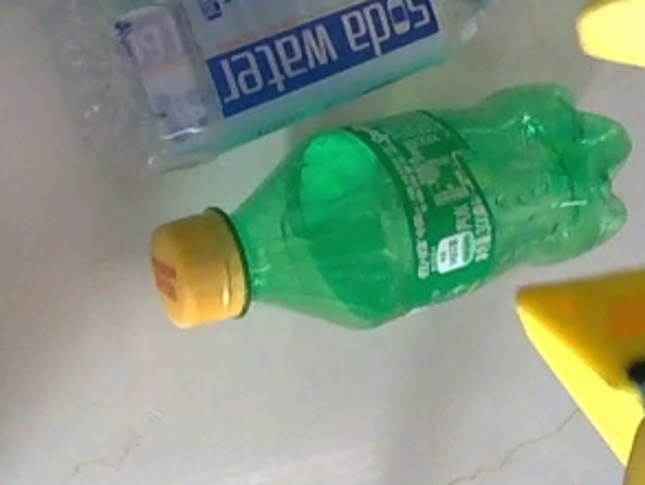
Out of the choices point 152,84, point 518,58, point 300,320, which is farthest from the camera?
point 518,58

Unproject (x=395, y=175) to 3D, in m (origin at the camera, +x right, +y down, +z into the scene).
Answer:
(0.020, -0.020, 0.250)

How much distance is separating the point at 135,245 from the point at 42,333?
0.038 meters

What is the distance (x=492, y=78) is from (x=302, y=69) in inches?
5.04

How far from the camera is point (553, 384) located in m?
0.360

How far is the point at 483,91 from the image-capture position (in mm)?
333

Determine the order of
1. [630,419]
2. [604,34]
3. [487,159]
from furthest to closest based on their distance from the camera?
[487,159] → [604,34] → [630,419]

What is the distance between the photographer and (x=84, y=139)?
0.257 m

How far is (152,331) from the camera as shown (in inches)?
10.76

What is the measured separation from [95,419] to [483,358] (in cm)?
15.0

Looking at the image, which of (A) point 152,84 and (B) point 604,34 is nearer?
(A) point 152,84

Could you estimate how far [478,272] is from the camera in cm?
26.7

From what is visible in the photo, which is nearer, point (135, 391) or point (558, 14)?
point (135, 391)

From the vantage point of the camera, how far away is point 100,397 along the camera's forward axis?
0.266 metres

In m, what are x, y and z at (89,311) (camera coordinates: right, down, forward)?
(-0.071, 0.021, 0.262)

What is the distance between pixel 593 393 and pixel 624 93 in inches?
9.42

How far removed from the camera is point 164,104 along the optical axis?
215 mm

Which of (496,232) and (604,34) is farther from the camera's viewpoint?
(496,232)

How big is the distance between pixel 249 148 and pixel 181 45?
0.076 m

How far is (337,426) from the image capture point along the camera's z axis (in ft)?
1.017

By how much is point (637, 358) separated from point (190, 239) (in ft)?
0.402

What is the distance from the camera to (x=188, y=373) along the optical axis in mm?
280

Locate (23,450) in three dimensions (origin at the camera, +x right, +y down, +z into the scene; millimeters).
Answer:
(-88, 61, 255)
